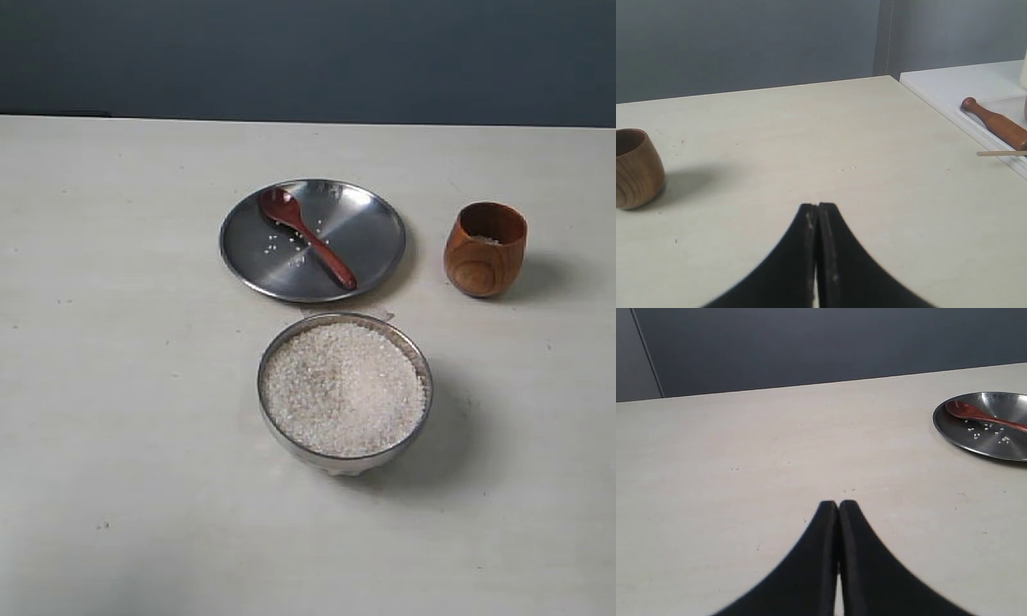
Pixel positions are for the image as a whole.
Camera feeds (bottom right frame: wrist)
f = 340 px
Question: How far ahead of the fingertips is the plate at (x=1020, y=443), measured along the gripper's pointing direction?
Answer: 335 millimeters

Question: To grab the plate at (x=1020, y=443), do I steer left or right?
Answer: Right

